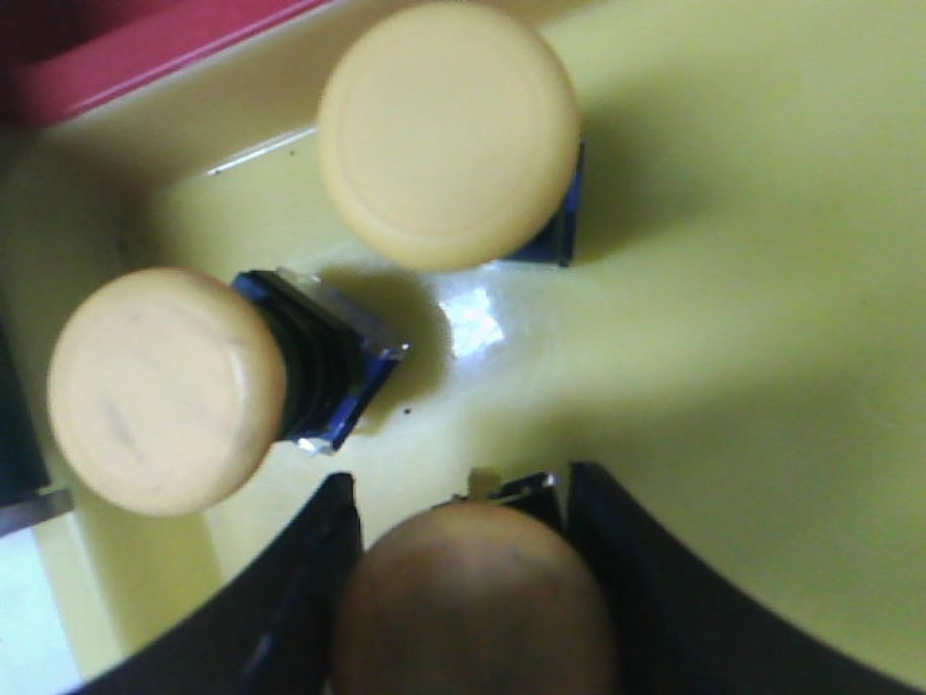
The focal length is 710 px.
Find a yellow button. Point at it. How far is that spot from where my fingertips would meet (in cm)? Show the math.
Where the fingertips would meet: at (476, 526), depth ≈ 11.7 cm
Yellow button: at (449, 112), depth ≈ 10.0 cm
Forward = object depth − fingertip depth = 10.0 − 11.7 = -1.7 cm
Right of the fingertips ≈ -0.4 cm
Down from the fingertips ≈ -6.2 cm
Distance = √(forward² + right² + down²) = √((-1.7)² + (-0.4)² + (-6.2)²) = 6.4 cm
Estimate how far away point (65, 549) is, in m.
0.166
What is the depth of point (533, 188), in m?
0.099
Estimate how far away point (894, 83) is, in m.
0.162
